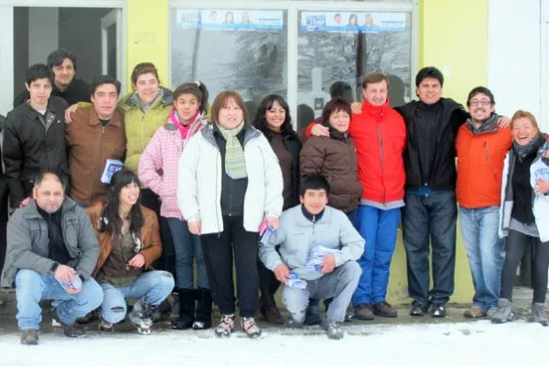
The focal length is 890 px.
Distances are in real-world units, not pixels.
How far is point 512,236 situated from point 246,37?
281 cm

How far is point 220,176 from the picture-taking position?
621 cm

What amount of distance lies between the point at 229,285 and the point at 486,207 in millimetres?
2100

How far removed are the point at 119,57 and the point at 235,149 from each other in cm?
184

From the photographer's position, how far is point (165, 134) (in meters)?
6.51

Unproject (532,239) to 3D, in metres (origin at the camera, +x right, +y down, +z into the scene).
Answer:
(1.95, 0.42, 6.72)

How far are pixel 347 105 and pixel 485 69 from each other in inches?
59.7

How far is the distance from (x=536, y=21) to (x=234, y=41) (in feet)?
8.50

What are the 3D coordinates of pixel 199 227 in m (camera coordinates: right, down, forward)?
(-0.52, 0.31, 6.18)

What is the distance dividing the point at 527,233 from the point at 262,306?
6.84ft

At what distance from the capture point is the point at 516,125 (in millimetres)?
6621

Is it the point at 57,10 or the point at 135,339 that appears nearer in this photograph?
the point at 135,339

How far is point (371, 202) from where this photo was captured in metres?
6.91

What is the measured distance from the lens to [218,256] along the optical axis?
6.25 metres

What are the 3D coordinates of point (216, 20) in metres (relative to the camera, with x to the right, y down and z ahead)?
(-0.50, -1.39, 7.64)

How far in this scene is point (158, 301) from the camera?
21.1 ft

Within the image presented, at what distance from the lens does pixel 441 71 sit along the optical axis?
7555mm

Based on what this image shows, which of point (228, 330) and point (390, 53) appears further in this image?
point (390, 53)

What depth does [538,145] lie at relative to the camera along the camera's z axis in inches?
261

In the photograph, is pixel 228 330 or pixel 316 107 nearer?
pixel 228 330

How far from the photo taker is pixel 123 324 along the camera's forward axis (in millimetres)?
6727
